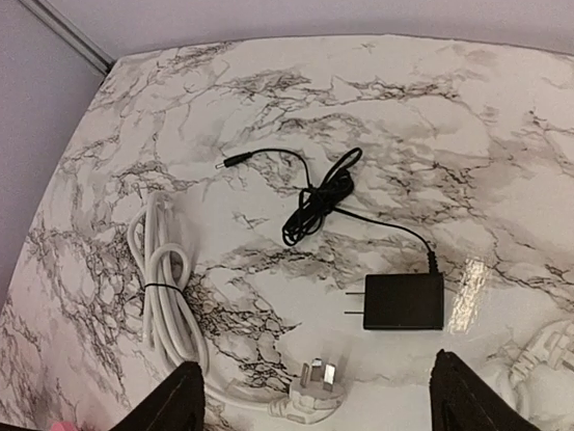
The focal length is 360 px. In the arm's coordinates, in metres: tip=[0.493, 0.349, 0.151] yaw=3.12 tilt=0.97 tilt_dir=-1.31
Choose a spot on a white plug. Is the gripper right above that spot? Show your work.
White plug: at (315, 398)
Where the gripper would land: (394, 368)
Error right in the picture ≈ -0.043 m
Error up in the picture ≈ -0.017 m
Picture right, in the arm's axes = (cos(yaw), sin(yaw)) = (cos(3.12), sin(3.12)) = (-1.000, 0.022)
Picture up, in the arm's axes = (-sin(yaw), cos(yaw)) = (-0.022, -1.000)
Move = error right × picture right + error up × picture up = -0.043 × (-1.000, 0.022) + (-0.017) × (-0.022, -1.000) = (0.043, 0.016) m
New position = tip + move = (0.493, 0.349) + (0.043, 0.016) = (0.536, 0.365) m
Length of the move = √(0.043² + 0.016²) = 0.046 m
Lined up (within 0.02 m)? 0.046 ≥ 0.02, so no
